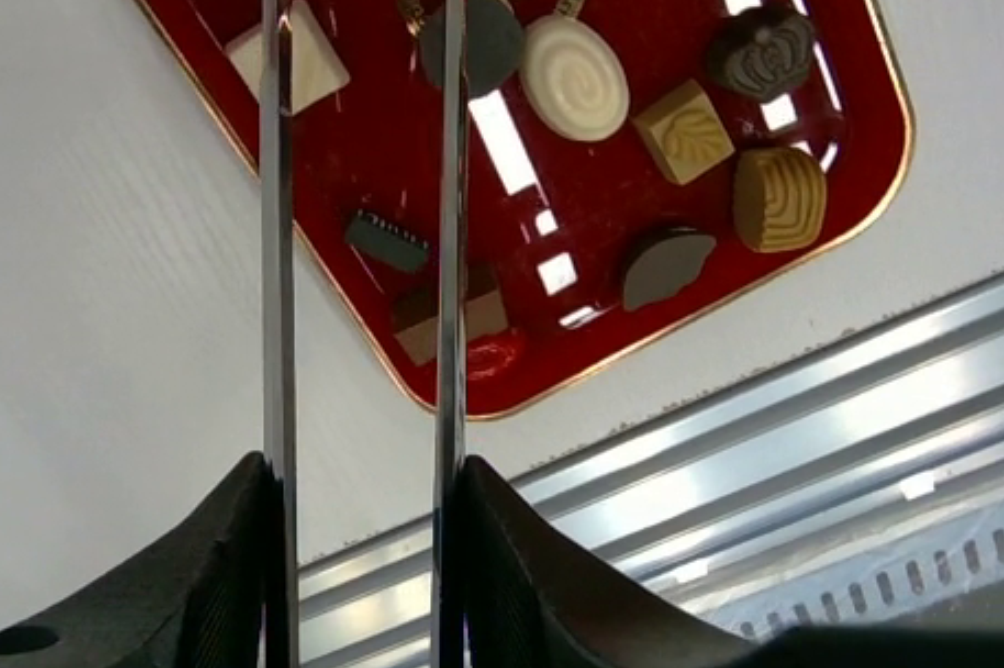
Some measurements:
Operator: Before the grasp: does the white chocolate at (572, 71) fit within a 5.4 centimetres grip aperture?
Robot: yes
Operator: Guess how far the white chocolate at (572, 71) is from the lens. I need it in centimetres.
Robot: roughly 24.0 centimetres
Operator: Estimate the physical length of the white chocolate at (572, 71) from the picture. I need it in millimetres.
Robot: roughly 37 millimetres
